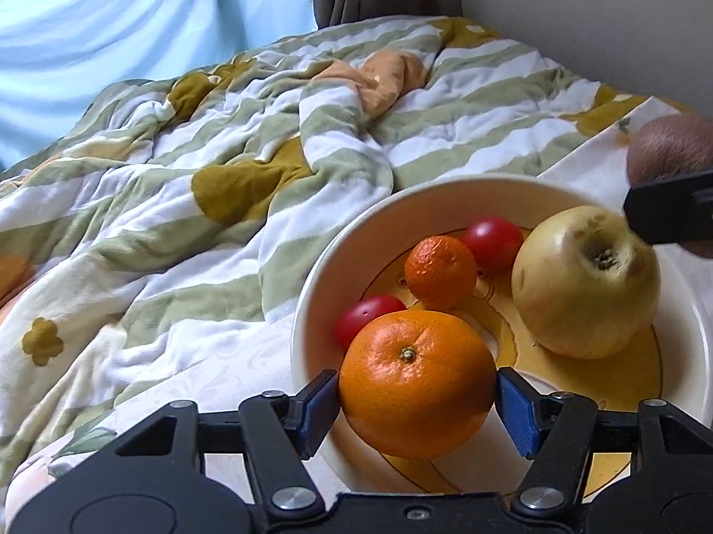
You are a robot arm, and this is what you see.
1. Grasp planning: width of the large round orange at pixel (416, 372)? Tell me briefly.
My estimate is 0.051 m.
2. From the camera, how far is the small orange fruit at pixel (440, 266)? Tell me briefly.
Maybe 0.194 m.
3. To pick up the small orange fruit at pixel (440, 266), how wide is it across? Tell me briefly.
Around 0.034 m across.
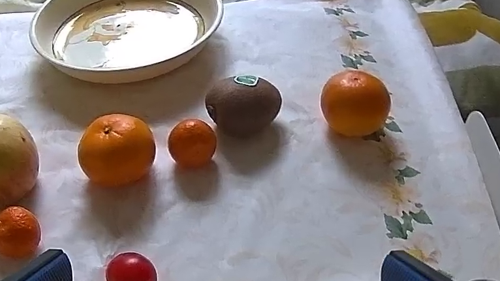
4. Grasp planning: width of the top orange at pixel (355, 98)? Tell me briefly.
My estimate is 0.057 m.
5. From the camera, how far is the bowl? Tell me briefly.
Maybe 0.502 m.
